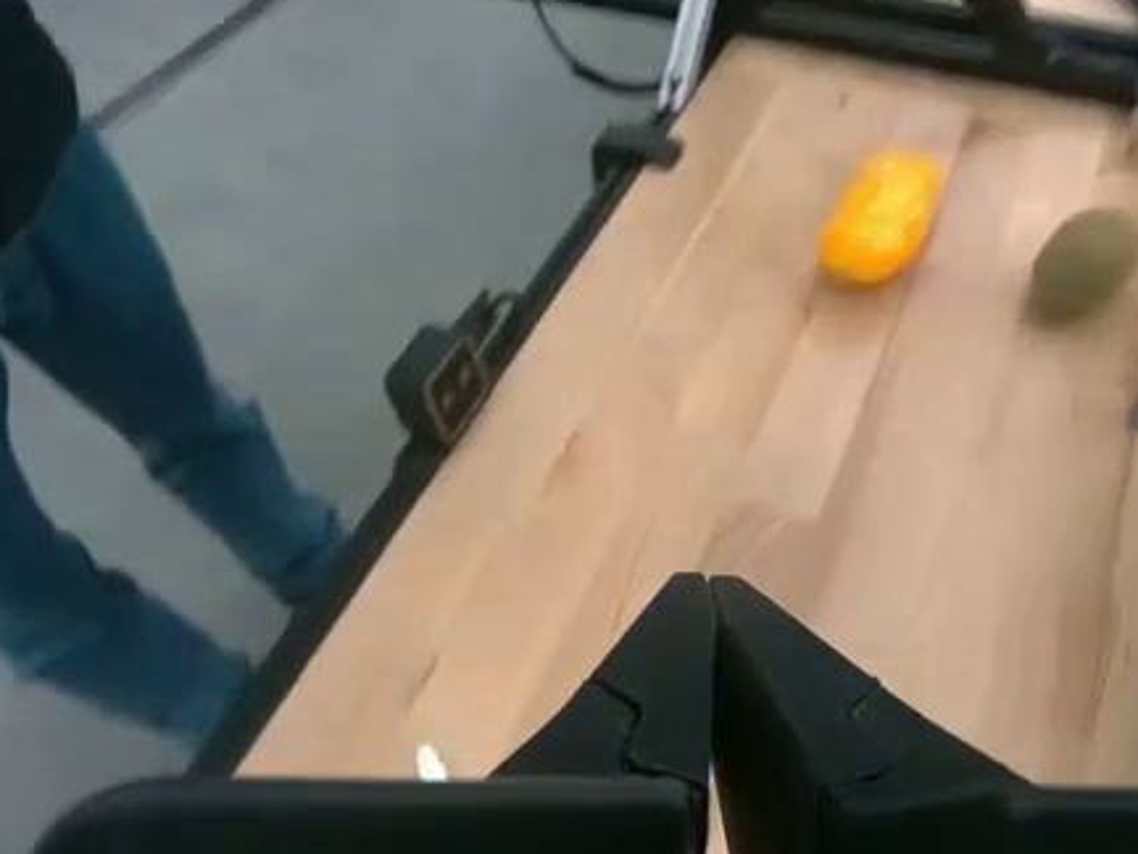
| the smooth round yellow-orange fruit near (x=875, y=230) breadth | 5 cm. |
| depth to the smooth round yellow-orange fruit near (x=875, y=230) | 48 cm. |
